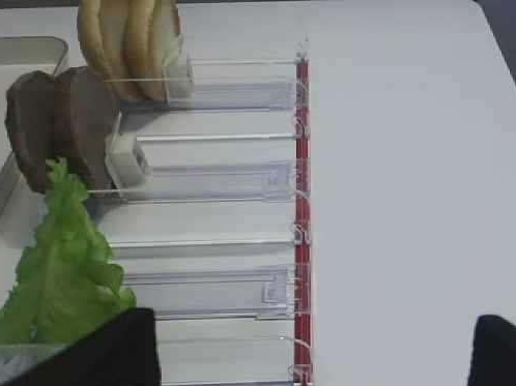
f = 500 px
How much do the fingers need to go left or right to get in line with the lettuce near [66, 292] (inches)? Looks like 5.4 inches to the left.
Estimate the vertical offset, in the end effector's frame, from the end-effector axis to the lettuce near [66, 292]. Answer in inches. Move the gripper 2.5 inches down.
